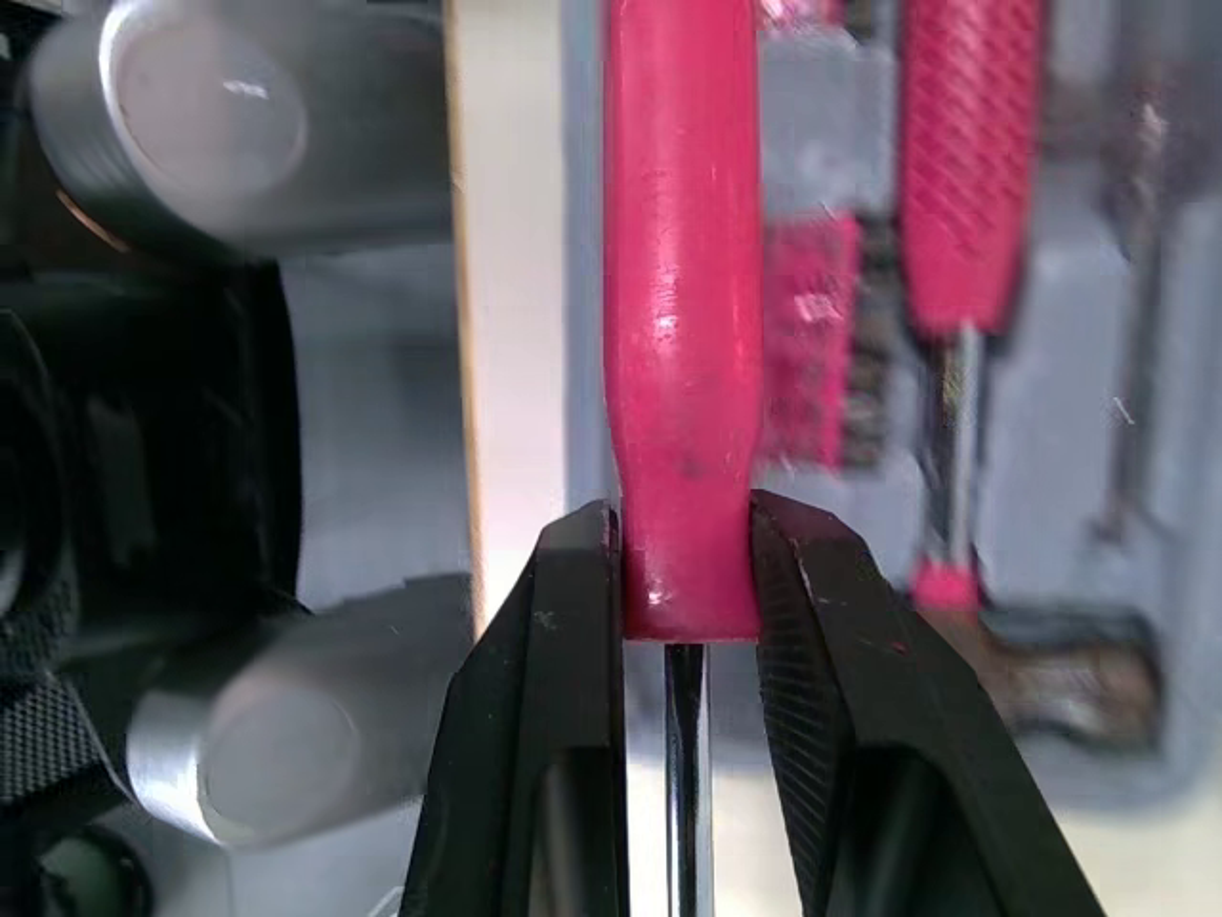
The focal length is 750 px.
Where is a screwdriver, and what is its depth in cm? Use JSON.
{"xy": [686, 287], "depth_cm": 8.6}
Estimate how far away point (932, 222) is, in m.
0.131
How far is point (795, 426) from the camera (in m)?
0.142
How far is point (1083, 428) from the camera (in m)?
0.132
